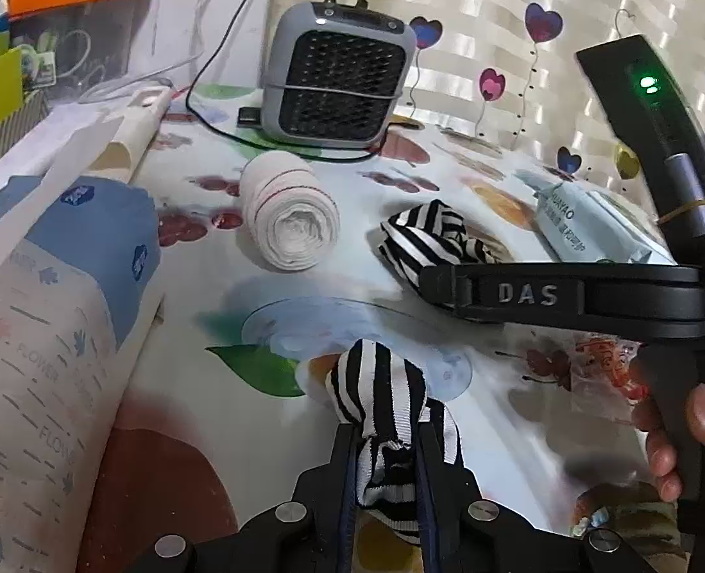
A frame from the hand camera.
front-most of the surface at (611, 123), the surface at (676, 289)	The surface at (676, 289).
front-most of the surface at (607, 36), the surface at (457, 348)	The surface at (457, 348).
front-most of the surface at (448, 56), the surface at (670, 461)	The surface at (670, 461).
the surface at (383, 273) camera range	22.8 cm.
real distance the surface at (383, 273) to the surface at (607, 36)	53.9 cm.
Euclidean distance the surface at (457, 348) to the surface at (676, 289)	12.9 cm.
